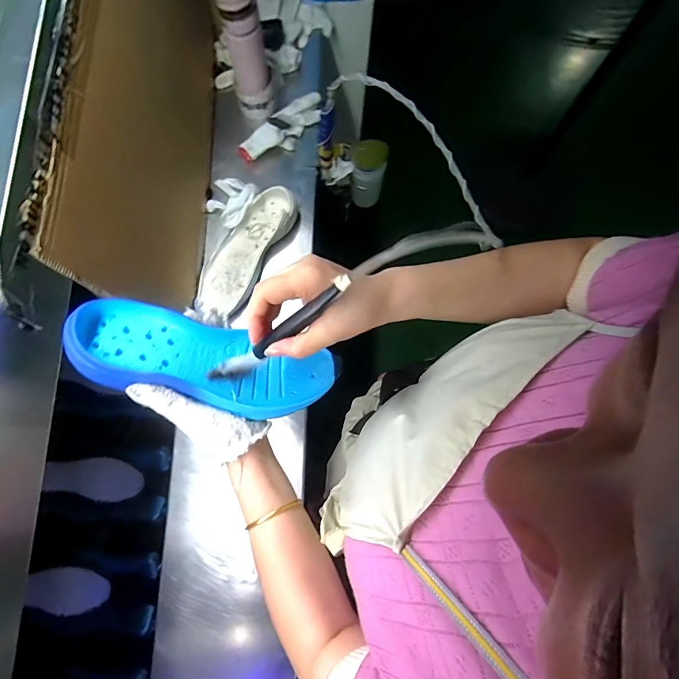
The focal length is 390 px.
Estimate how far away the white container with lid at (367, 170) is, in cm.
84.4
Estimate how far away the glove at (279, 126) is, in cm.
76.5
